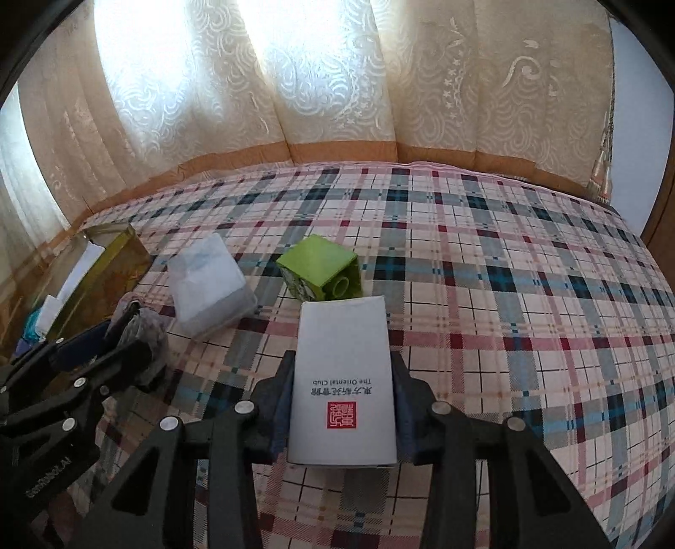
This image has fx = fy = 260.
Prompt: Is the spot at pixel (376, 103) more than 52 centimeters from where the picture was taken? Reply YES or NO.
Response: NO

